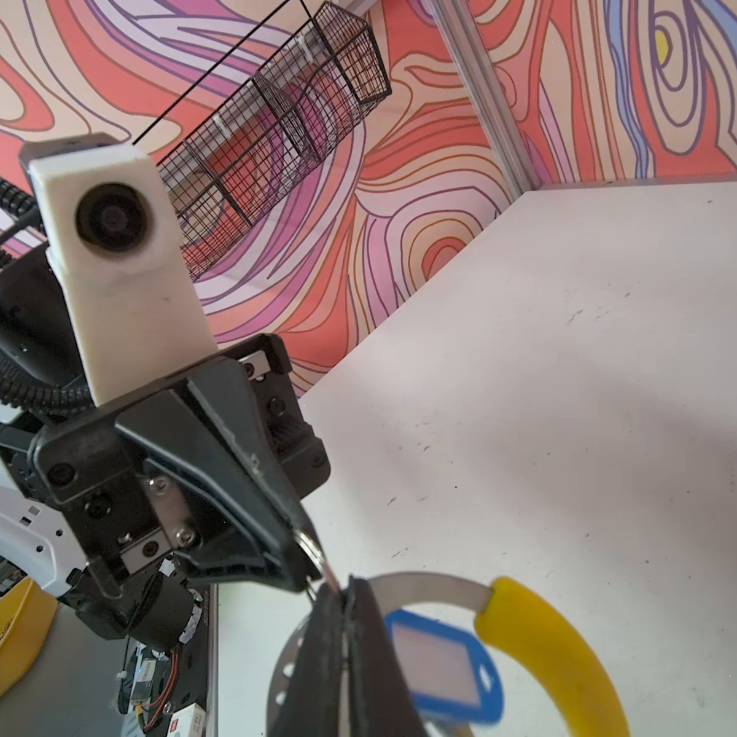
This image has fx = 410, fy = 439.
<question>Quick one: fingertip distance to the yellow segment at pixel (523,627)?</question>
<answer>4.9 cm</answer>
